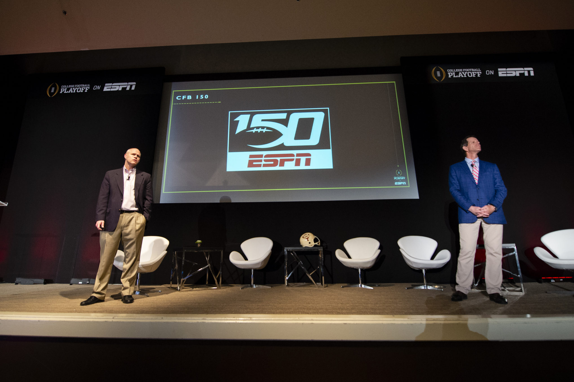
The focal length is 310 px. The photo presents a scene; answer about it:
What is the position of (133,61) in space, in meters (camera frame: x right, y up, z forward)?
(-2.64, 2.24, 5.21)

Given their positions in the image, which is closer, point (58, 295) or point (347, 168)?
point (58, 295)

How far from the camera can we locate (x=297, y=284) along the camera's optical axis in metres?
4.32

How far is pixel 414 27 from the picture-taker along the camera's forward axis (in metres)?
4.25

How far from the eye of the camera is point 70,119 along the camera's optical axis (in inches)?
201

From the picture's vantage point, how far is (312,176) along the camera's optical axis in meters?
4.64

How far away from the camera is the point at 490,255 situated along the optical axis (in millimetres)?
2779

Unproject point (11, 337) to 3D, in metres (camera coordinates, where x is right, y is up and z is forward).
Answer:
(-1.60, -0.85, 1.83)

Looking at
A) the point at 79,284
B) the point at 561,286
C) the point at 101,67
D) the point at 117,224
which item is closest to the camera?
the point at 117,224

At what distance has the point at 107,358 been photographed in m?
1.80

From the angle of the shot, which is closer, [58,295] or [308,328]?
[308,328]

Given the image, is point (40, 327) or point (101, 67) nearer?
point (40, 327)

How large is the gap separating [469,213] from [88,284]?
4.89 m

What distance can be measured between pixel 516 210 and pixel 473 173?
2230 millimetres

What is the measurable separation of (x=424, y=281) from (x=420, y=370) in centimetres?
229

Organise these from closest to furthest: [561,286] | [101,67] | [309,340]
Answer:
[309,340] < [561,286] < [101,67]

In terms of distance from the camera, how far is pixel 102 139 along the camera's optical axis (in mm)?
4982

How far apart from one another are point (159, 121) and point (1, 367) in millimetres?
3844

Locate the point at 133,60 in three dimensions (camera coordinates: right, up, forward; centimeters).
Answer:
(-264, 226, 520)

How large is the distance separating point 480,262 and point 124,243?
4.28m

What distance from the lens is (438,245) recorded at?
446 cm

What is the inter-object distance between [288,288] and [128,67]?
4565 mm

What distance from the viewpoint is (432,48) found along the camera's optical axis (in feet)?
16.7
